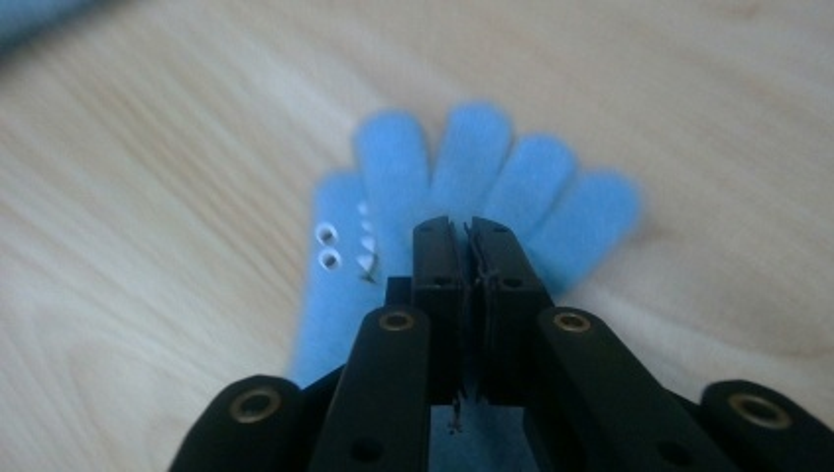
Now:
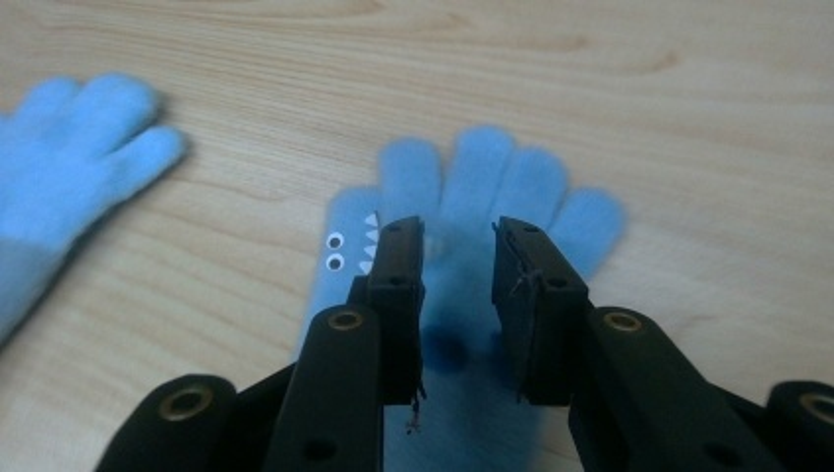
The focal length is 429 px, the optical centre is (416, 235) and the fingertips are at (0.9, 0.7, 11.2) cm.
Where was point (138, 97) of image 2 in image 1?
out of view
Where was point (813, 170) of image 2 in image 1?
[830, 154]
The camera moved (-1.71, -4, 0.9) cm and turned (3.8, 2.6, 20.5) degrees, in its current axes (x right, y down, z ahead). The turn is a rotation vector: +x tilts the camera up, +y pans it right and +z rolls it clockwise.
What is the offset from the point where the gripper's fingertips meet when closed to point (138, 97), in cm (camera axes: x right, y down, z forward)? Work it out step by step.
Same point in image 1: out of view, so can't triangulate
Depth ~ 15.0 cm
Right of the camera = (x - centre x) * depth / focal length = (138 - 416) * 15.0 / 429 = -9.7 cm
Down from the camera = (y - centre y) * depth / focal length = (97 - 235) * 15.0 / 429 = -4.8 cm
From the fingertips = (right, down, depth) - fingertips = (-9.7, -4.8, 15.0) - (0.9, 0.7, 11.2) = (-10.6, -5.5, 3.8) cm
Between the fingers? no
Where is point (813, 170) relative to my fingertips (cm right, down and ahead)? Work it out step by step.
Same point in image 1: (830, 154)
Lens distortion: small
With the camera's turn undone = (830, 154) rotated by (-3.8, -2.6, -20.5) degrees = (741, 57)
Parallax in y = 57 - 170 = -113 px
Pixels from centre = 57 - 235 = -178 px
Depth = (focal length * move down - pixels from centre * move ahead) / parallax = (429 * (-4) - (-178) * 0.9) / (-113) = (-1716 - (-160.2)) / (-113) = -1555.8 / (-113) = 13.8 cm
Right of the camera = (x - centre x) * depth / focal length = (813 - 416) * 13.8 / 429 = 12.8 cm
Down from the camera = (y - centre y) * depth / focal length = (170 - 235) * 13.8 / 429 = -2.1 cm
From the fingertips = (right, down, depth) - fingertips = (12.8, -2.1, 13.8) - (0.9, 0.7, 11.2) = (11.9, -2.8, 2.6) cm
Between the fingers? no
